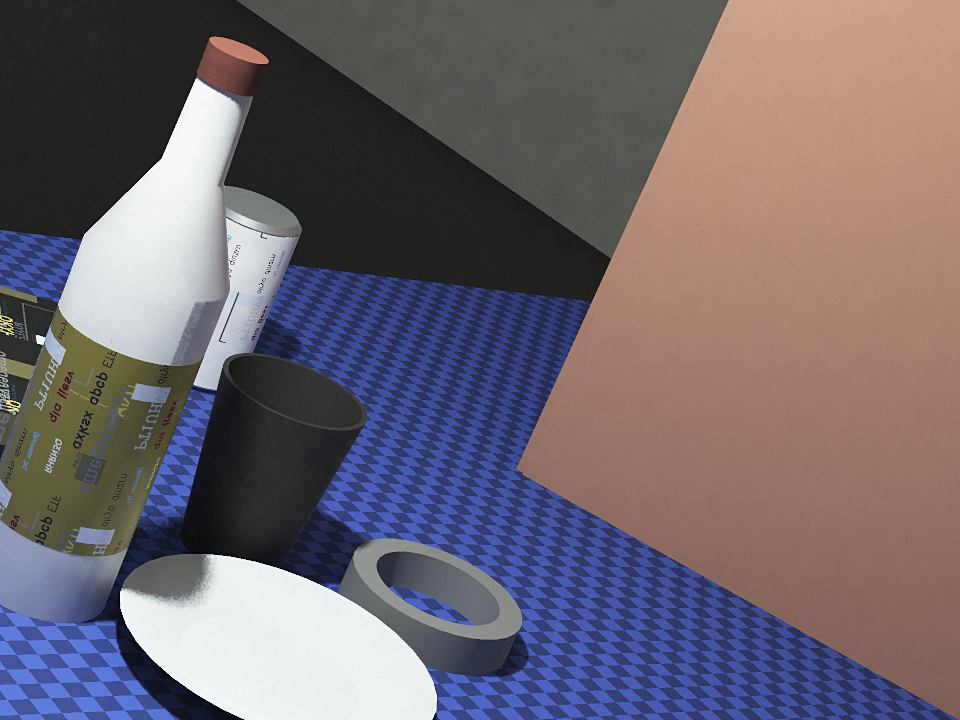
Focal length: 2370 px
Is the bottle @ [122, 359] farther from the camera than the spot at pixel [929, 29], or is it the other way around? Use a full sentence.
Of the bottle @ [122, 359] and the spot at pixel [929, 29], the more distant from the viewpoint is the spot at pixel [929, 29].
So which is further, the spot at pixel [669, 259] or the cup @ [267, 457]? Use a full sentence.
Of the spot at pixel [669, 259] and the cup @ [267, 457], the more remote from the camera is the spot at pixel [669, 259].
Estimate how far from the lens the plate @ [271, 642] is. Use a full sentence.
The depth at the plate @ [271, 642] is 4.1ft.
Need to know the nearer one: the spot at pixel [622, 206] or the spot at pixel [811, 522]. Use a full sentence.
Between the spot at pixel [622, 206] and the spot at pixel [811, 522], the one more in the foreground is the spot at pixel [811, 522].
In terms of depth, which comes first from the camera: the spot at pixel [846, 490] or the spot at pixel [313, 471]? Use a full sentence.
Between the spot at pixel [846, 490] and the spot at pixel [313, 471], the lens is nearest to the spot at pixel [313, 471].
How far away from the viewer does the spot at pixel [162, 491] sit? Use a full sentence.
In this image, the depth of the spot at pixel [162, 491] is roughly 4.5ft.
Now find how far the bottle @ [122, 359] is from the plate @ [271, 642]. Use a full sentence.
Going straight from the plate @ [271, 642] to the bottle @ [122, 359] covers 0.7ft.
